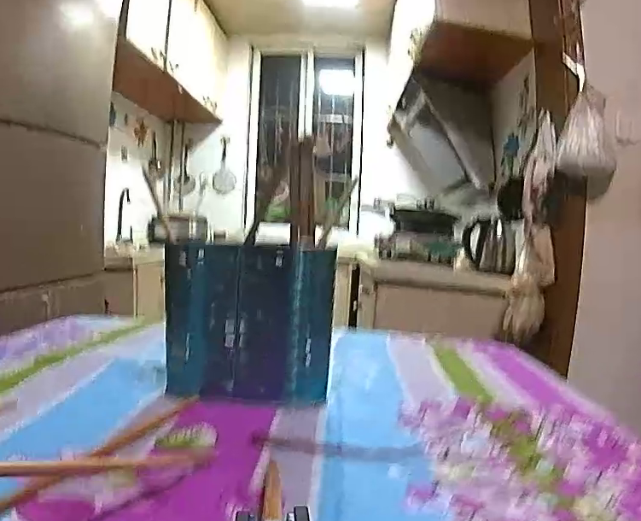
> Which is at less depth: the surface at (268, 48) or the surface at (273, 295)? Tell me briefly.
The surface at (273, 295) is closer to the camera.
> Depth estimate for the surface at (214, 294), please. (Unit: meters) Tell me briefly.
Close to 0.431 m.
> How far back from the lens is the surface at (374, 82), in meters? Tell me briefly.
About 3.615 m from the camera.
